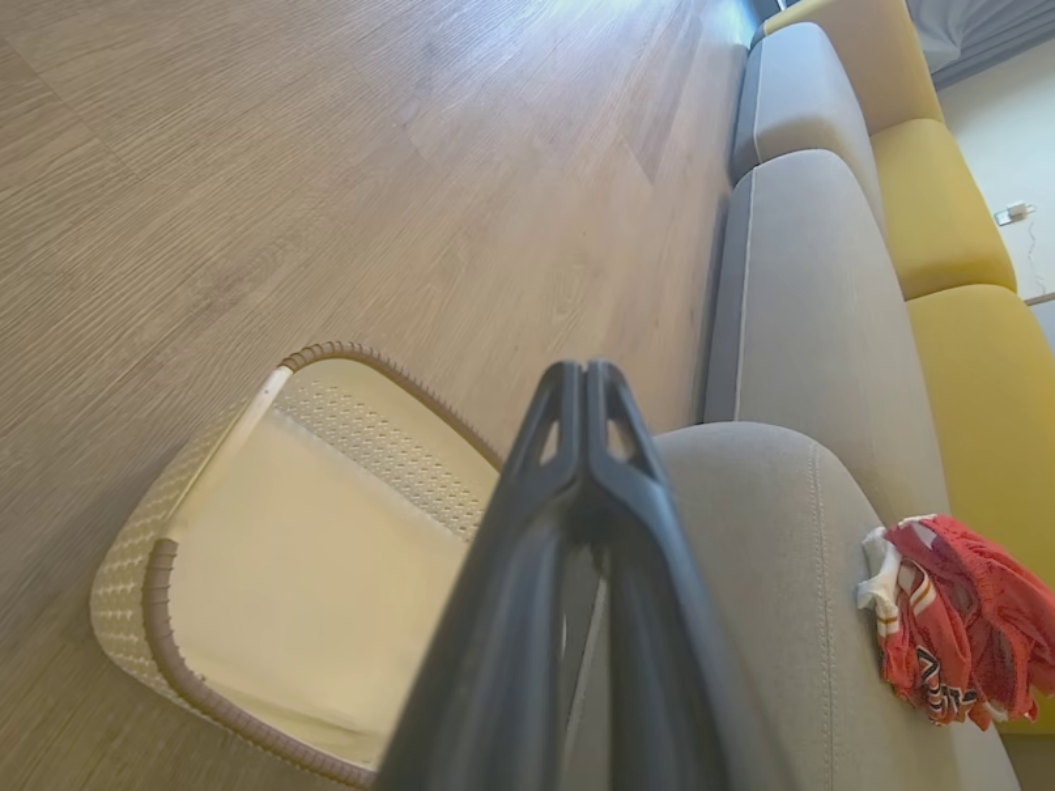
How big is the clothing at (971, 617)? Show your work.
True size ~ 15.0 cm
Opposite edges: (882, 649), (1048, 590)
Size in the image = sqrt((1048 - 882)**2 + (649 - 590)**2) = 176 px
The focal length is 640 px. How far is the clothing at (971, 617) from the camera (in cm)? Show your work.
Distance = focal length * true size / size in the image = 640 * 15.0 / 176 = 54.5 cm
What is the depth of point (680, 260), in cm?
137.9
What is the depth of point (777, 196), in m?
1.567
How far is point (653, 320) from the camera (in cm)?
117.3
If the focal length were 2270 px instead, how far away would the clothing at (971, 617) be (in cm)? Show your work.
Distance = focal length * true size / size in the image = 2270 * 15.0 / 176 = 193.5 cm
